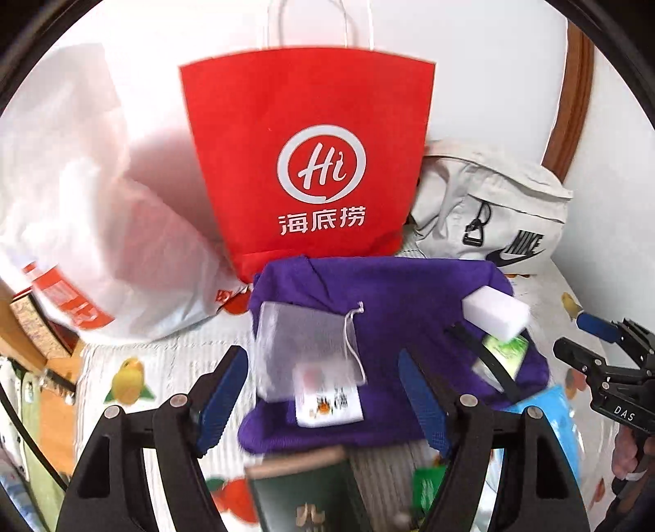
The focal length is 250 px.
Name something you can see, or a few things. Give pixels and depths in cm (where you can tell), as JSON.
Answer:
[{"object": "dark green box", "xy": [303, 495], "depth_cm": 12.9}, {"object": "white plastic bag", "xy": [82, 229]}, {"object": "fruit-print cover", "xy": [156, 368], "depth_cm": 24.0}, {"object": "organza drawstring pouch", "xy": [303, 348], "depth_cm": 23.5}, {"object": "small white packet", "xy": [330, 407], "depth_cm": 21.7}, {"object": "blue pack", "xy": [561, 413]}]

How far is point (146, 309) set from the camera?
20.1 cm

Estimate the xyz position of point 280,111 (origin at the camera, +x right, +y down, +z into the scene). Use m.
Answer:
(-0.035, -0.141, 0.168)

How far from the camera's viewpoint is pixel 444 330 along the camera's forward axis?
0.925ft

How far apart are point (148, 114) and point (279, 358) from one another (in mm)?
332

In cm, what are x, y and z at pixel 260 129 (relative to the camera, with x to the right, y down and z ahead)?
(-5.2, -12.9, 17.6)

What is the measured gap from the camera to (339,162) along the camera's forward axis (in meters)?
0.217

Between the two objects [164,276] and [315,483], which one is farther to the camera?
[164,276]

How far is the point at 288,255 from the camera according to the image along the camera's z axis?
11.81 inches

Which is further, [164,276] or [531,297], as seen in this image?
[531,297]

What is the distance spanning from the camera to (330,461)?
0.147m

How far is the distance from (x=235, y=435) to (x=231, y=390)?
0.165 metres

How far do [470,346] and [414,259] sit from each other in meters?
0.132

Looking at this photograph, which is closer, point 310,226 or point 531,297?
point 310,226

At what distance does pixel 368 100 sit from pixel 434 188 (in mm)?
160

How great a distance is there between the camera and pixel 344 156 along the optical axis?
21.3 centimetres

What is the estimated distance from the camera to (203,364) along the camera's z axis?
0.823 feet

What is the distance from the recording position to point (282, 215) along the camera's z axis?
0.253 meters
